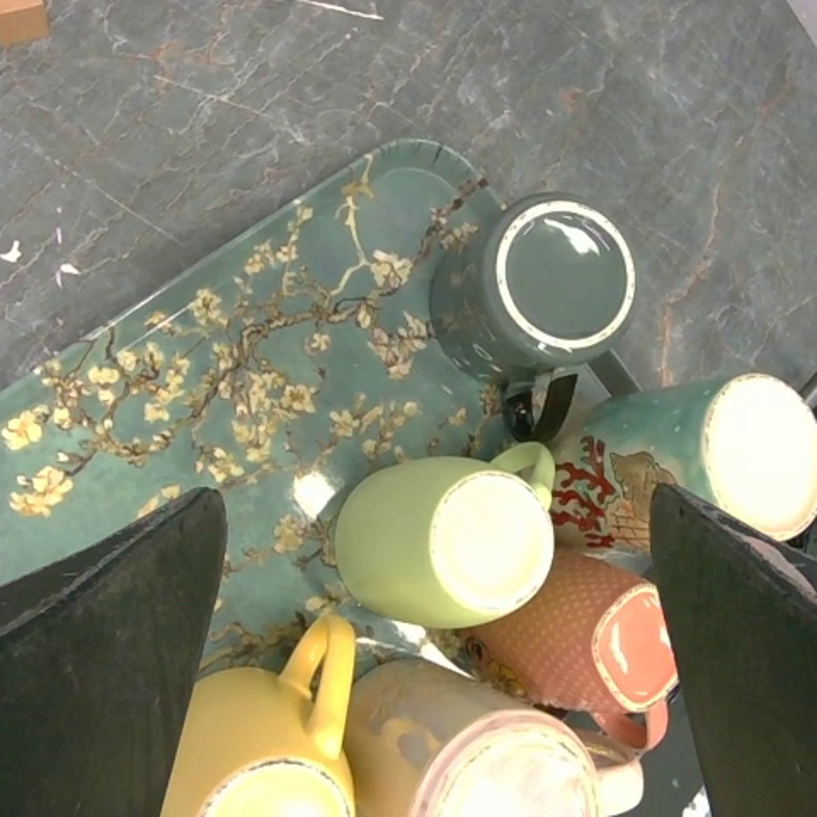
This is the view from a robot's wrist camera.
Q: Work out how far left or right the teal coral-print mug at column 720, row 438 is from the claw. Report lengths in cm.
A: Right 11.9 centimetres
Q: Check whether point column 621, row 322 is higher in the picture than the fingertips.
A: Yes
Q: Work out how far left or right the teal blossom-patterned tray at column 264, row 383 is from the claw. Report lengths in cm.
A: Left 8.9 centimetres
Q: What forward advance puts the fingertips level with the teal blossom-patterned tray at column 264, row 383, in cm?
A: 17.0 centimetres
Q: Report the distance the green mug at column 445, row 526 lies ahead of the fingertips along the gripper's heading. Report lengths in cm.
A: 7.0 centimetres
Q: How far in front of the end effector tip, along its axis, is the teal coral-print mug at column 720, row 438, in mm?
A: 107 millimetres
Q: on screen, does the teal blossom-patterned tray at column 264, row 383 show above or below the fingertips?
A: Above
